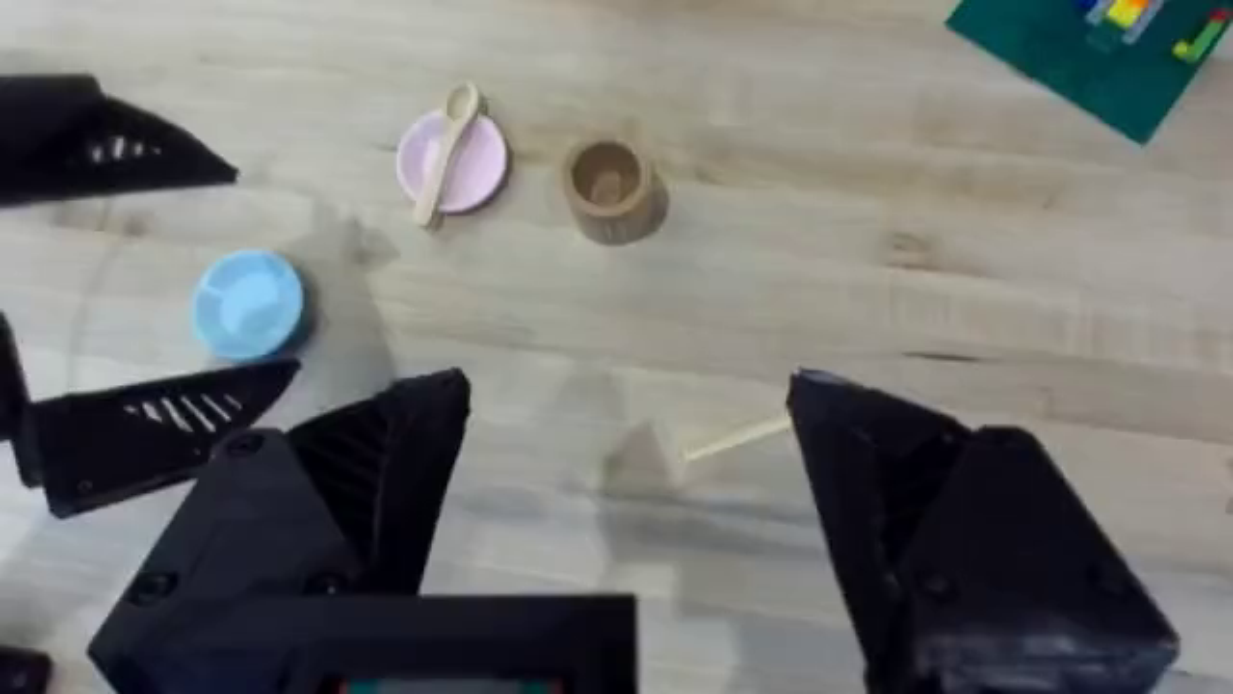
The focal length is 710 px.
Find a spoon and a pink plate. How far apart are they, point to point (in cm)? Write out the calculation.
Spoon: pixel (465, 97), depth ≈ 50.7 cm
Pink plate: pixel (482, 157), depth ≈ 50.4 cm
Difference in the image plane ≈ 4.6 cm
Depth difference = 50.7 - 50.4 = 0.3 cm
Distance = √(difference in the image plane² + depth difference²) = √(4.6² + 0.3²) = 4.6 cm
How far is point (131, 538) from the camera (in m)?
0.477
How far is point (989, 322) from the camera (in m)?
0.468
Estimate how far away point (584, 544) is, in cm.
45.8
